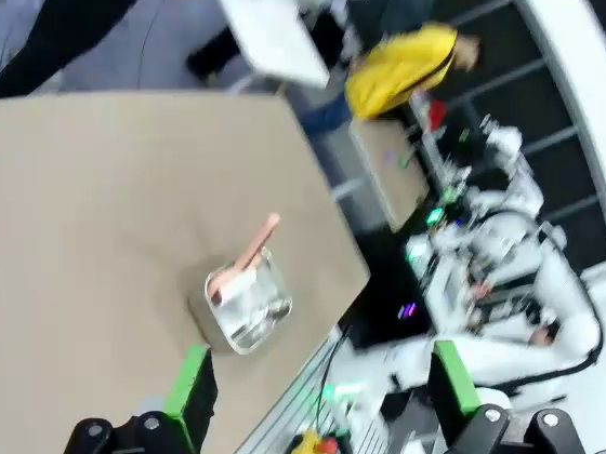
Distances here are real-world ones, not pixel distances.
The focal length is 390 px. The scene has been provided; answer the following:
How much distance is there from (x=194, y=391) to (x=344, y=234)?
3.297 feet

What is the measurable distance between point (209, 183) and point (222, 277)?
212 millimetres

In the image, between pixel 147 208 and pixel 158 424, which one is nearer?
pixel 158 424

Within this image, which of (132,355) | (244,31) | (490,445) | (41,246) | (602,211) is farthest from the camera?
(602,211)

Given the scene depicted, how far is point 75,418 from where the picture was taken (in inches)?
13.91

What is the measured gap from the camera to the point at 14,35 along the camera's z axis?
1.222 metres

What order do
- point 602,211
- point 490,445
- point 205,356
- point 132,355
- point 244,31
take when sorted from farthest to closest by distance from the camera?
point 602,211, point 244,31, point 132,355, point 205,356, point 490,445

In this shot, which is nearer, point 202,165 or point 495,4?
point 202,165

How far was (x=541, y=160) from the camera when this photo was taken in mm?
3245

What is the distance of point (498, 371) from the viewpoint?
2.489 ft

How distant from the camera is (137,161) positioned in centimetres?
58.7

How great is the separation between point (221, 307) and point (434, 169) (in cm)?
353.6

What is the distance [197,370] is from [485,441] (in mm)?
99

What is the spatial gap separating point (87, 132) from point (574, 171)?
391.7 centimetres

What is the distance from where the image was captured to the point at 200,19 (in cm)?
252.5

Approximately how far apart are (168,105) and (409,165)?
6.992 ft

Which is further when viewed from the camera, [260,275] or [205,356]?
[260,275]

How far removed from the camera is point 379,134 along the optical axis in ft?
7.353

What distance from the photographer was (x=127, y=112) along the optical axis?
0.599 metres

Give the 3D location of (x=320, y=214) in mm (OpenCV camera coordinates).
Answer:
(47, -33, 1040)

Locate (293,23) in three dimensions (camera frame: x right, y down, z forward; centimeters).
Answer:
(-4.4, -86.1, 150.9)

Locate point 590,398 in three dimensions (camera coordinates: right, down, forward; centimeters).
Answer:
(211.2, 124.5, 214.0)

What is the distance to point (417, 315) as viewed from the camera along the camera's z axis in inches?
85.09
